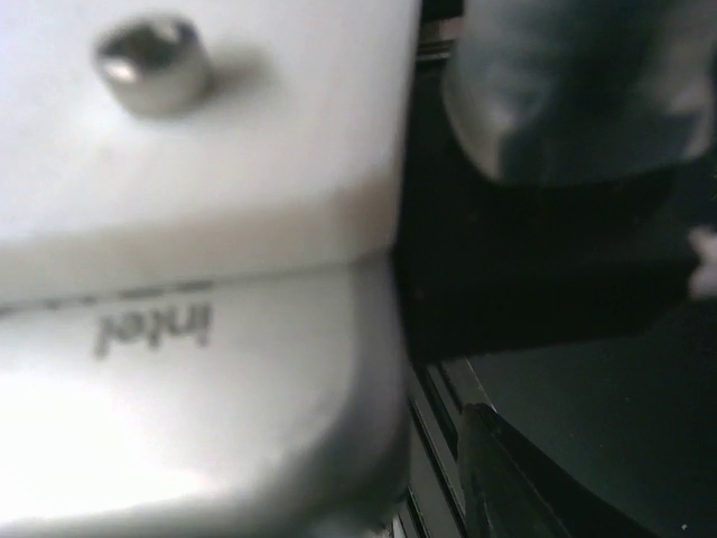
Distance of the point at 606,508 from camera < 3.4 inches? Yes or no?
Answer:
yes
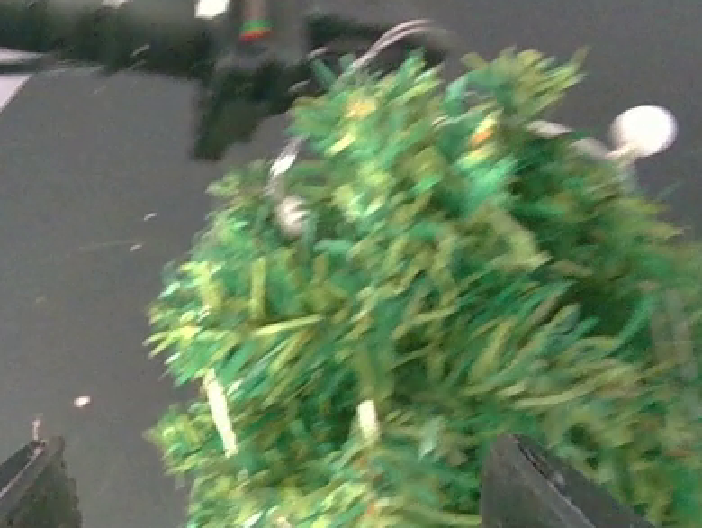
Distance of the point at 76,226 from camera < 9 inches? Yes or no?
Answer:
no
